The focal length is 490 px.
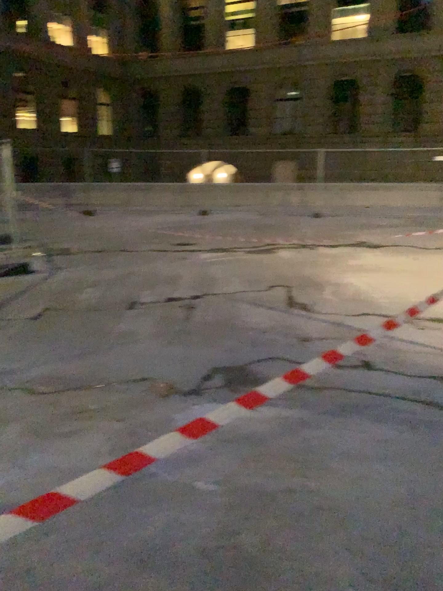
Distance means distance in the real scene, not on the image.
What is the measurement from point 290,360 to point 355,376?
62 centimetres

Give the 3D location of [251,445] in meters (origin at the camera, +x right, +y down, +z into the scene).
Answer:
(0.18, 0.91, 2.85)

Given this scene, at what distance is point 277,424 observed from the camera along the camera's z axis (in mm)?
3068

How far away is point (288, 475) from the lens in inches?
101

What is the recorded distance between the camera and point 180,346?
4.42 metres

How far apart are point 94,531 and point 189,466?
25.2 inches

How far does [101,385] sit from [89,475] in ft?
8.93

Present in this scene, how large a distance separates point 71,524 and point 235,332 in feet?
8.85

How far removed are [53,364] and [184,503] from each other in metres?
2.12

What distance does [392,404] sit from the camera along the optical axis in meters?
3.31

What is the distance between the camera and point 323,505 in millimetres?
2346

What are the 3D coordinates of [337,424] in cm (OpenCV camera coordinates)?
(73, 85, 306)

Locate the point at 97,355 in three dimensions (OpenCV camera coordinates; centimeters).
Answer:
(-107, 58, 425)

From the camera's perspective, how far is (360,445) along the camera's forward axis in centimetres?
284

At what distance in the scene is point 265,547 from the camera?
82.4 inches

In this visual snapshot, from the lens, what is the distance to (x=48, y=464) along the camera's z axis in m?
2.70

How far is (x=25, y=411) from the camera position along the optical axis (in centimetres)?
329

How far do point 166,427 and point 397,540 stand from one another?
148cm
